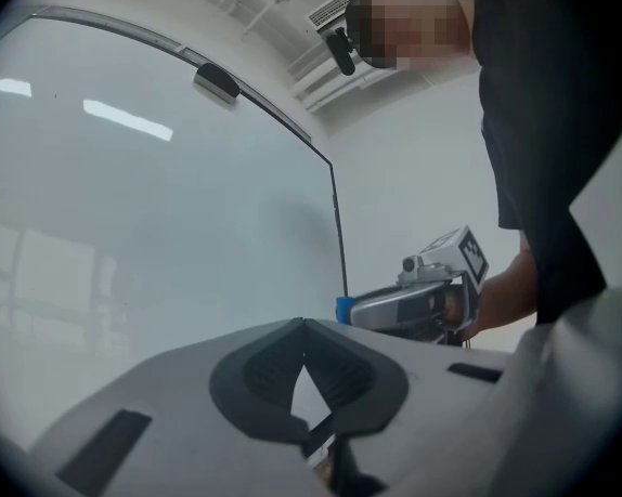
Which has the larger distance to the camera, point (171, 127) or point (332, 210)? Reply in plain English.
I'd go with point (332, 210).

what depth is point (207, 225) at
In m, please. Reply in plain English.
Looks like 0.234 metres.

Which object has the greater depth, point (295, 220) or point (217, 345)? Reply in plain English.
Point (295, 220), I'd say.

